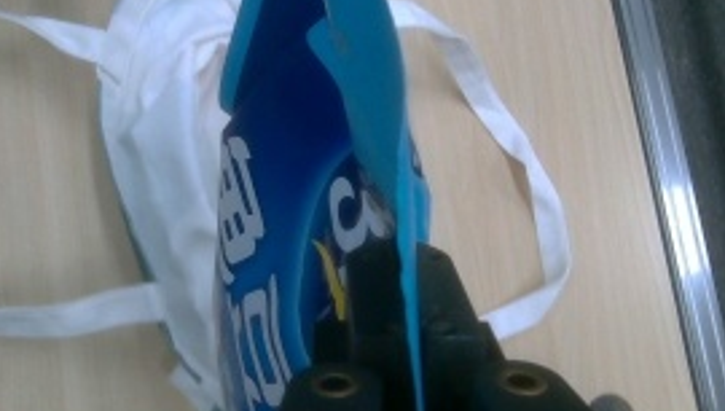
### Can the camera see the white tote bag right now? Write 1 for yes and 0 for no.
1

